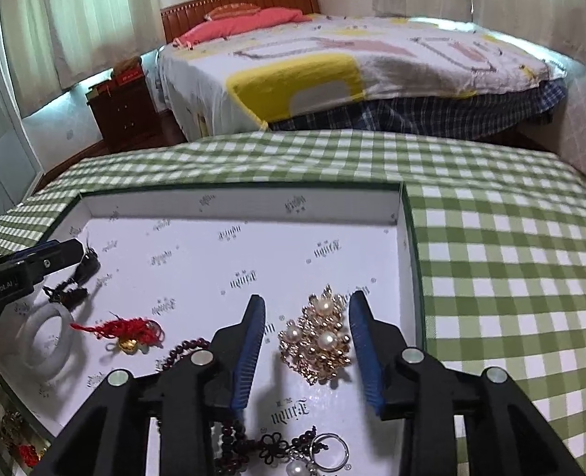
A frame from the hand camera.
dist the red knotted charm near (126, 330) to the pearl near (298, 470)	13 centimeters.
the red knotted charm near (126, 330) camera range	16 centimeters.
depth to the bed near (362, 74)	41 centimeters.
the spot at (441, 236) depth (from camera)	19 centimeters.
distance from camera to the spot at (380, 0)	138 centimeters.
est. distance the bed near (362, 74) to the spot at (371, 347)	45 centimeters.
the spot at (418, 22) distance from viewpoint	115 centimeters.
